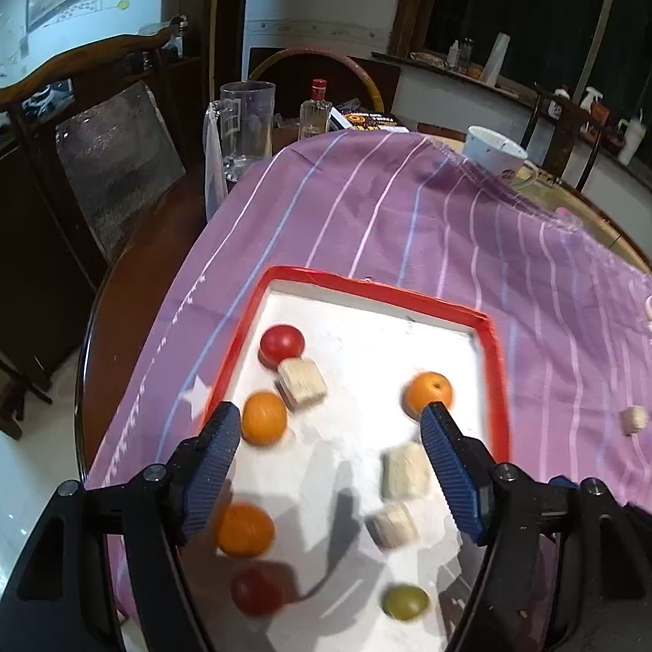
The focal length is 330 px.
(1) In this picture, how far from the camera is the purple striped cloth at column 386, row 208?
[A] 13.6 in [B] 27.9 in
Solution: A
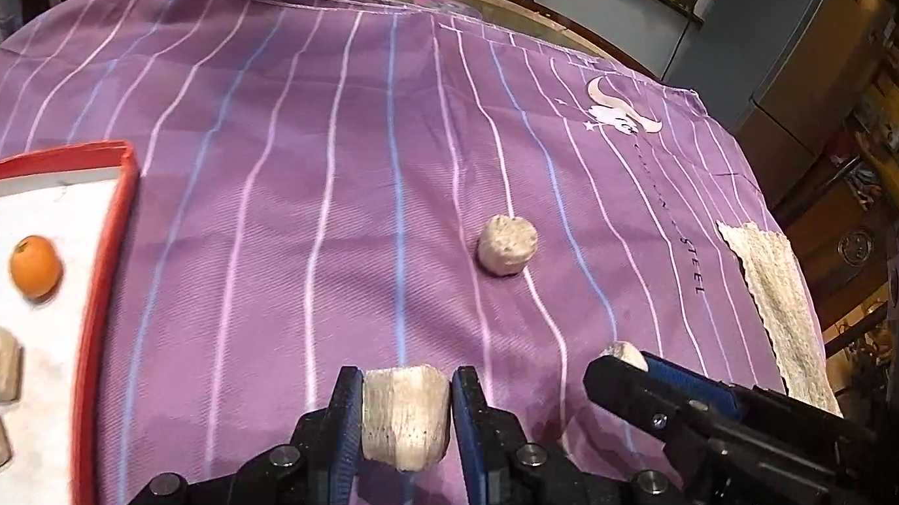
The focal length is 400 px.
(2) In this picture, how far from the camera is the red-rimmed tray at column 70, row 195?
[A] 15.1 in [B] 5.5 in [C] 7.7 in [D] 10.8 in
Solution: C
